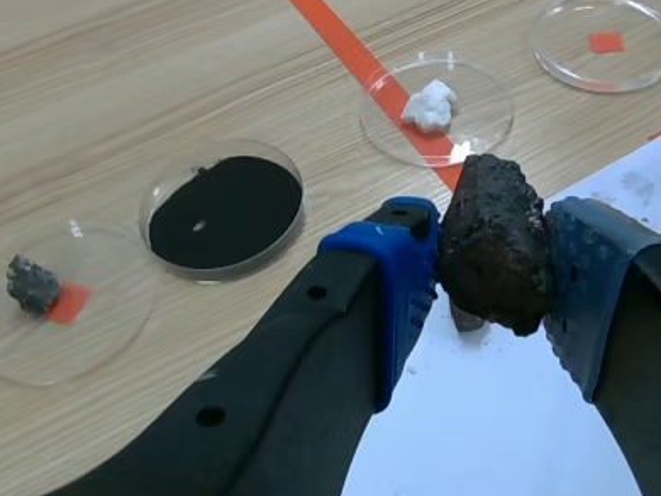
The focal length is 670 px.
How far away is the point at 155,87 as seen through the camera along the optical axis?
1.445 feet

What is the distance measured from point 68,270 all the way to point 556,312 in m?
0.293

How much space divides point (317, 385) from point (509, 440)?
0.212m

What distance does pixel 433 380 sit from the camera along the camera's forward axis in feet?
0.991

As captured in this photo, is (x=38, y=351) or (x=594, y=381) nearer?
(x=594, y=381)

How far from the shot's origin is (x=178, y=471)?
0.238 feet

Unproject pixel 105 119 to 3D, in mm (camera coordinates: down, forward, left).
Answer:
(-80, 429, 138)

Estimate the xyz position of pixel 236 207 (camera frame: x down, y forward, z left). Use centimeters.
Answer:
(-2.2, 37.2, 5.0)

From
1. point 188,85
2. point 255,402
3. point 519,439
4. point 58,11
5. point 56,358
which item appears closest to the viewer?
point 255,402

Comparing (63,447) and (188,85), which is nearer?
(63,447)

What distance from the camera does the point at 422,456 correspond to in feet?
0.931

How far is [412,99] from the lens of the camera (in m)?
0.386

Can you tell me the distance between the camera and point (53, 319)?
13.78 inches

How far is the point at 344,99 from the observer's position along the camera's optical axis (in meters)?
0.413

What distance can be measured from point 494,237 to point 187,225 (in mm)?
261

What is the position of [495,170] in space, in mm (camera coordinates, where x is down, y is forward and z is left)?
(-18, 152, -39)

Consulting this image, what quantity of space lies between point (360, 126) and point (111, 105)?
161 mm

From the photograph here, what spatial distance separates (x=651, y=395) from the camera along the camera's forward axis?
0.333ft

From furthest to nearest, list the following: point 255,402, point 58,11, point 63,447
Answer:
point 58,11 → point 63,447 → point 255,402

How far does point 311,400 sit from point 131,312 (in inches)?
10.70

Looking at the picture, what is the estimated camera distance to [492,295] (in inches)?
5.40

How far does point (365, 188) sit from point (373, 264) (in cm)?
26.0

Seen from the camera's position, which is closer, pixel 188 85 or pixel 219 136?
pixel 219 136
